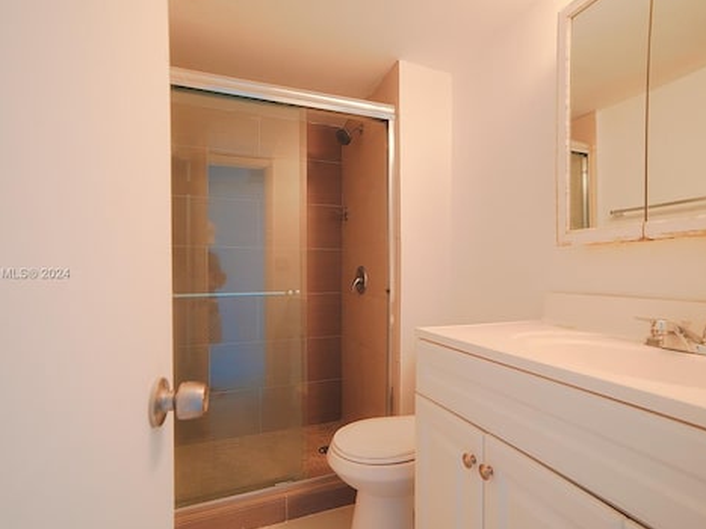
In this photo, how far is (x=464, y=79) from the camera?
5.54ft

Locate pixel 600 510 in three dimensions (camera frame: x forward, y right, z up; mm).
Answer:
(549, 395, -392)

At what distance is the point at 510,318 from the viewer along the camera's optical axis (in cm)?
138

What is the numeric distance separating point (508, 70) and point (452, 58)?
1.07 feet

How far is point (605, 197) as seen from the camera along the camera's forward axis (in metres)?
1.04

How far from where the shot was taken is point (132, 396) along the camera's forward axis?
43cm

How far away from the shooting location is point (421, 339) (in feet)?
3.41

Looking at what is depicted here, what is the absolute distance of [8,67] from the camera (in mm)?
297

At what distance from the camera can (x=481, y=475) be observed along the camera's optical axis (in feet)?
2.53

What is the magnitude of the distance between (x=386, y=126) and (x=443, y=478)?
152 centimetres

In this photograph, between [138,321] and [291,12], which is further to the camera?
[291,12]

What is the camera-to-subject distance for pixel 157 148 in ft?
1.70

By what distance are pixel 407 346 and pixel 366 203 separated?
869mm

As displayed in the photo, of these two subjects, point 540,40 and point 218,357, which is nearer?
point 540,40

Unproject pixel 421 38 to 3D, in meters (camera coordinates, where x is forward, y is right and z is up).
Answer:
(1.52, 0.29, 0.94)

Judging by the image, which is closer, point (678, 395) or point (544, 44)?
point (678, 395)

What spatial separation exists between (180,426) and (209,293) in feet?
1.97

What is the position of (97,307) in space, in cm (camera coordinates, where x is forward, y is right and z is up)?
(38, -27, -5)

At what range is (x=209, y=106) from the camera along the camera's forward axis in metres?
1.62

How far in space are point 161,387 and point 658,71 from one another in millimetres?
1326

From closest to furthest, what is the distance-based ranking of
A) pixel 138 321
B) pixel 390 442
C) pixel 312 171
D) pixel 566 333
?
pixel 138 321, pixel 566 333, pixel 390 442, pixel 312 171

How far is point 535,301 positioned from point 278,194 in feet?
4.07

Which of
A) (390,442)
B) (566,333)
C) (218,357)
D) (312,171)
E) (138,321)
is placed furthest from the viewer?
(312,171)
